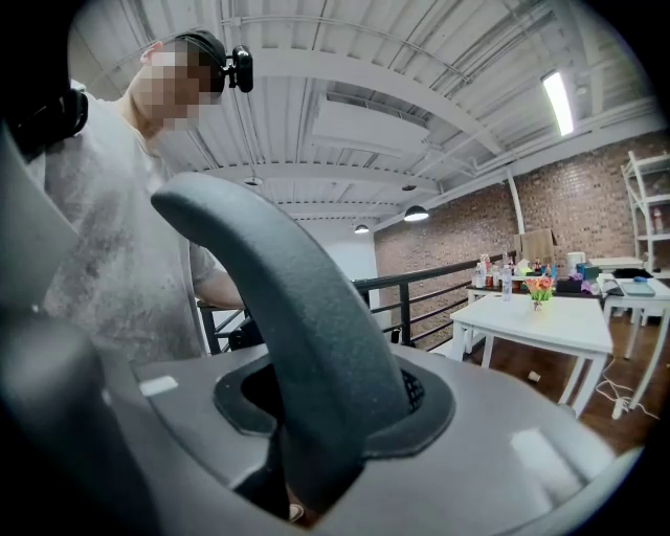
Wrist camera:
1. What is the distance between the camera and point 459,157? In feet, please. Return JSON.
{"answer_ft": 7.1}
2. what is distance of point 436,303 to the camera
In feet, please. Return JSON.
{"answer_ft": 13.8}
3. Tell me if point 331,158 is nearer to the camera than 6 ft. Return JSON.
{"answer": false}
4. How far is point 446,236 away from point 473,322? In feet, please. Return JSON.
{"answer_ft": 12.7}
